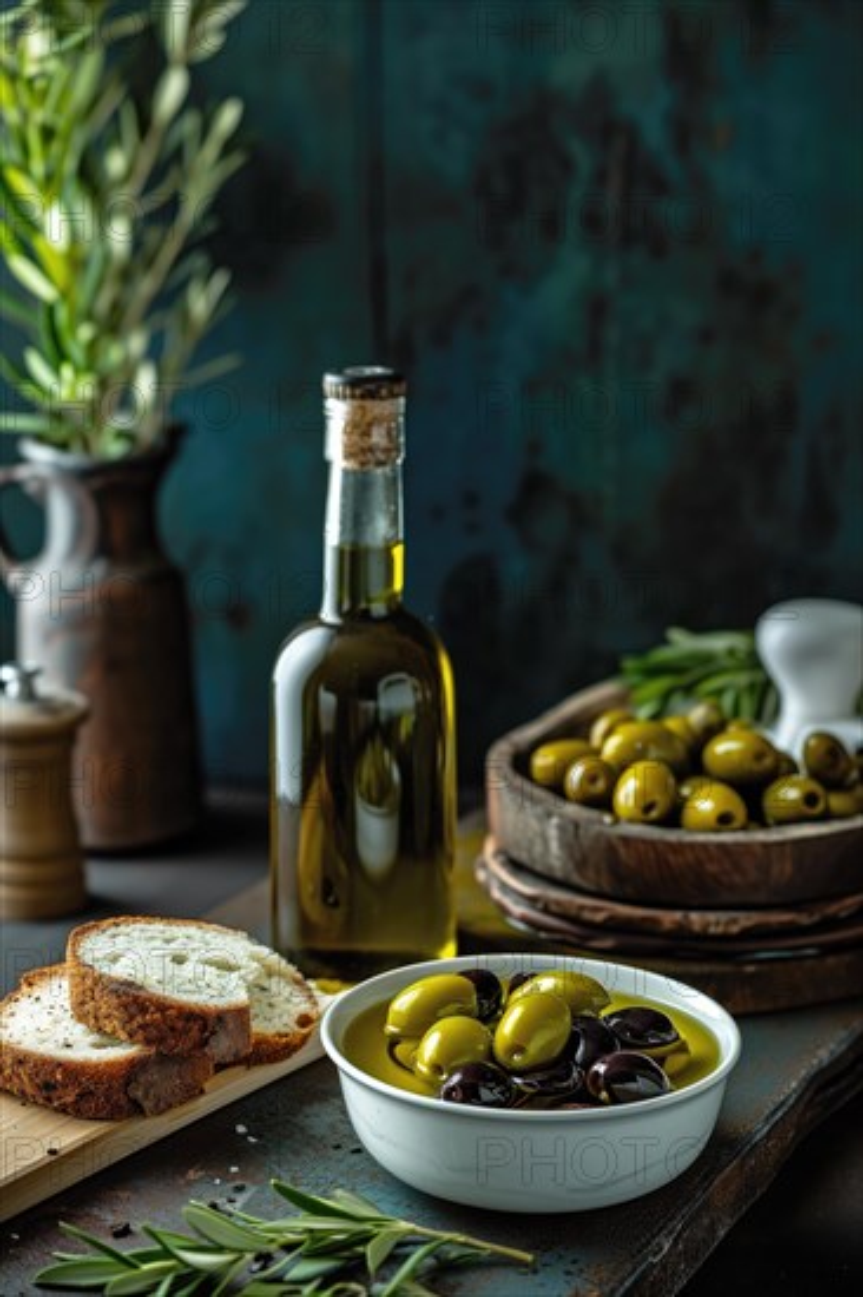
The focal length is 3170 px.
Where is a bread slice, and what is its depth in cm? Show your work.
Location: (189, 989)
Edges: (67, 960), (317, 1019)
Span in the image = √((317 - 67)² + (1019 - 960)²) = 257 px
True span ≈ 10.3 cm
Depth = focal length × true span / span in the image = 3170 × 10.3 / 257 = 127.0 cm
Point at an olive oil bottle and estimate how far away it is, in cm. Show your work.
Location: (361, 727)
Edges: (361, 977), (366, 369)
Span in the image = √((366 - 361)² + (977 - 369)²) = 608 px
True span ≈ 26.2 cm
Depth = focal length × true span / span in the image = 3170 × 26.2 / 608 = 136.6 cm
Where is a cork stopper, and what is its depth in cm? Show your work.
Location: (364, 416)
Edges: (364, 366), (366, 468)
Span in the image = √((366 - 364)² + (468 - 366)²) = 102 px
True span ≈ 4.2 cm
Depth = focal length × true span / span in the image = 3170 × 4.2 / 102 = 130.5 cm
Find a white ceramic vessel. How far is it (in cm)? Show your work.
Location: (519, 1135)
Edges: (345, 1102), (717, 1111)
Span in the image = √((717 - 345)² + (1111 - 1102)²) = 372 px
True span ≈ 13.7 cm
Depth = focal length × true span / span in the image = 3170 × 13.7 / 372 = 116.7 cm
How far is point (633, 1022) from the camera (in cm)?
120.7
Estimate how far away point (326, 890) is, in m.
1.372
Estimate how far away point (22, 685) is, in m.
1.565
